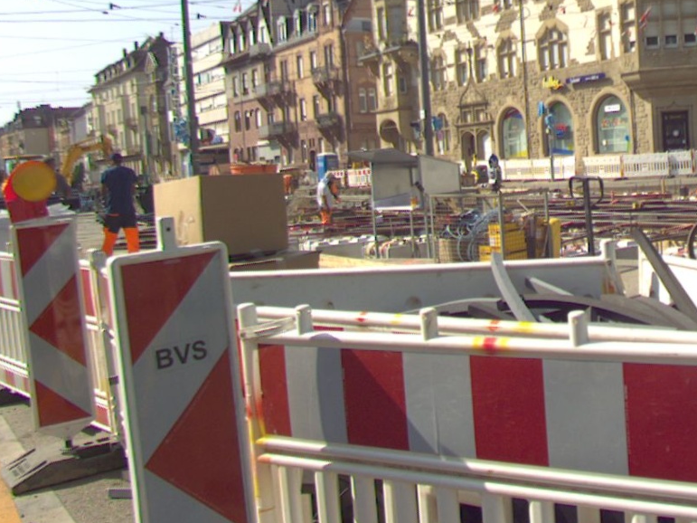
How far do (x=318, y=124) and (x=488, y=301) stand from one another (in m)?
66.4

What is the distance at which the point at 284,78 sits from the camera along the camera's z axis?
79.7 metres

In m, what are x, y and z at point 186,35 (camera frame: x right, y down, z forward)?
(-5.68, -7.99, 34.12)

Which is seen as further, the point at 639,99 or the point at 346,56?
the point at 346,56

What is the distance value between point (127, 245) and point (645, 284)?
16.6 feet

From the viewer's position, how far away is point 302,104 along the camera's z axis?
251 ft

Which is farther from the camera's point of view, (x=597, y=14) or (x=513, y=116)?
(x=513, y=116)

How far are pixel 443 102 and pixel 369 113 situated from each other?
14.4 meters

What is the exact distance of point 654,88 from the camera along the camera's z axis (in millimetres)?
37538

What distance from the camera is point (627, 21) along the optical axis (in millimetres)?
38238

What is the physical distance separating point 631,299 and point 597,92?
1437 inches

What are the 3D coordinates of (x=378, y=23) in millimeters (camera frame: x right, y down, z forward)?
(2044, -15330, 59656)

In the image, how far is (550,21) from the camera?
44.5 m

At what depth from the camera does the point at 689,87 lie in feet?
122

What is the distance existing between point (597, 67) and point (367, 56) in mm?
22357

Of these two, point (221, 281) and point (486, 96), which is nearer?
point (221, 281)

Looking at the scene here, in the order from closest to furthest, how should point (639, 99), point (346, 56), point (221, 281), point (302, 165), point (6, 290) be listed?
point (6, 290) → point (221, 281) → point (639, 99) → point (346, 56) → point (302, 165)

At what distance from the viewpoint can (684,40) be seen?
3695 cm

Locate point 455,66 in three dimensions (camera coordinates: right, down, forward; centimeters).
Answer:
(644, -1143, 5372)

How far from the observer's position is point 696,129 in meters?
38.0

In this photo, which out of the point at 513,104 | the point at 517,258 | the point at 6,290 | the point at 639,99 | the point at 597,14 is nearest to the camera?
the point at 6,290

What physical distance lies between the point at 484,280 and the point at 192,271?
5.02 metres

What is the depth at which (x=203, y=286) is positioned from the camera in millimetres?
11396
